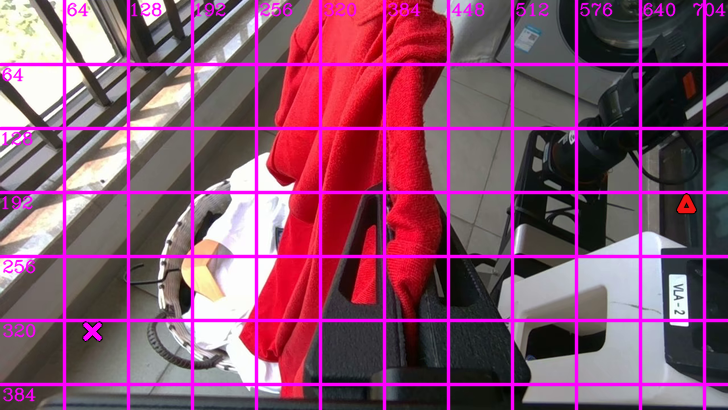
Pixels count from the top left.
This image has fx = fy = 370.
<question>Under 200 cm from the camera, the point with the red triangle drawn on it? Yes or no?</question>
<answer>yes</answer>
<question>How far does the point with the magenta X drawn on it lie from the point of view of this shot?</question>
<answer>around 88.7 cm</answer>
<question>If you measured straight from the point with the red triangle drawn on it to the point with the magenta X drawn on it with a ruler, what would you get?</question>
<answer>around 187.8 cm</answer>
